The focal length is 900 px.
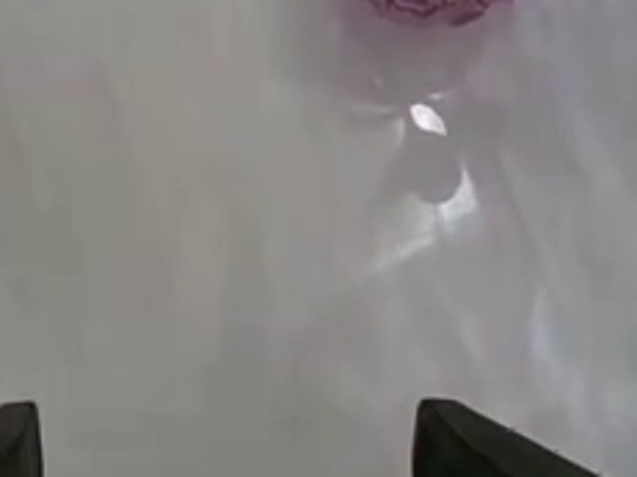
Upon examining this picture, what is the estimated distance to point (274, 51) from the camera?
26.6 centimetres

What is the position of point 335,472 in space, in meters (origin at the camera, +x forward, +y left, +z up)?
(0.251, -0.004, -0.066)

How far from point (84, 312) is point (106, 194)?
35 mm

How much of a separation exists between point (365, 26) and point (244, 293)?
0.279 ft

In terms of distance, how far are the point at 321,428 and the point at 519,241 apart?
76 mm

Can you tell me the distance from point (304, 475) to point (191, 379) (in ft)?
0.14

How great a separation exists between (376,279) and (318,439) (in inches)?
1.88

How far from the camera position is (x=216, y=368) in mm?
252

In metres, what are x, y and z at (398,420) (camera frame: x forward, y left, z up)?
(0.255, -0.021, -0.051)

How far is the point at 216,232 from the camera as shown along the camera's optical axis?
10.14 inches

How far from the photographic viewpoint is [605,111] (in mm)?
271

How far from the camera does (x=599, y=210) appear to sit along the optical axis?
0.27 m

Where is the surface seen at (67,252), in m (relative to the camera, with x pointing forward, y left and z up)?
(0.253, 0.073, -0.004)

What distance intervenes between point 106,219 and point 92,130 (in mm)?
27

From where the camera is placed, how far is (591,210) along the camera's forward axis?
0.27m

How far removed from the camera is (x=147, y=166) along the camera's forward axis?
0.847 feet

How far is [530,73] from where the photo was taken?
0.889 feet

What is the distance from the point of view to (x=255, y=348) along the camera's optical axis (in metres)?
0.25
